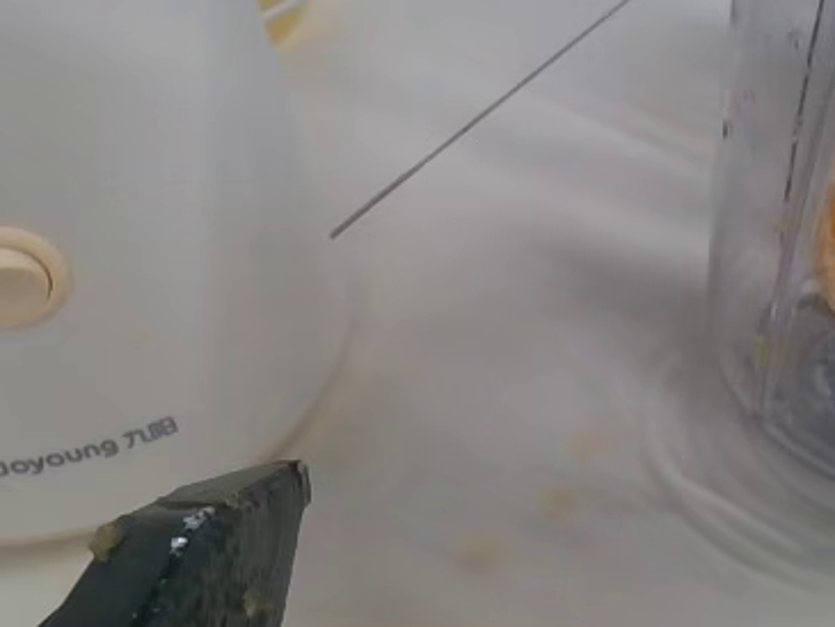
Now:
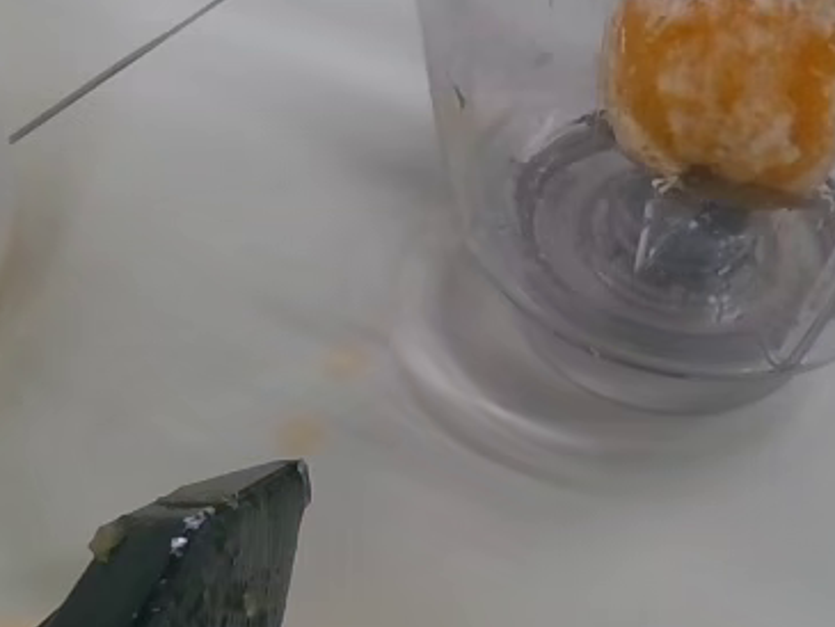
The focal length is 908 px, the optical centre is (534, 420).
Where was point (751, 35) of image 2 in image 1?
out of view
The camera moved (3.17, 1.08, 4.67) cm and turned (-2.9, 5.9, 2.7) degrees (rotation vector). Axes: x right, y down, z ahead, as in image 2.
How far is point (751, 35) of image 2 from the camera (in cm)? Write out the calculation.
In image 1: out of view, so can't triangulate
Depth by eye ≈ 17.1 cm
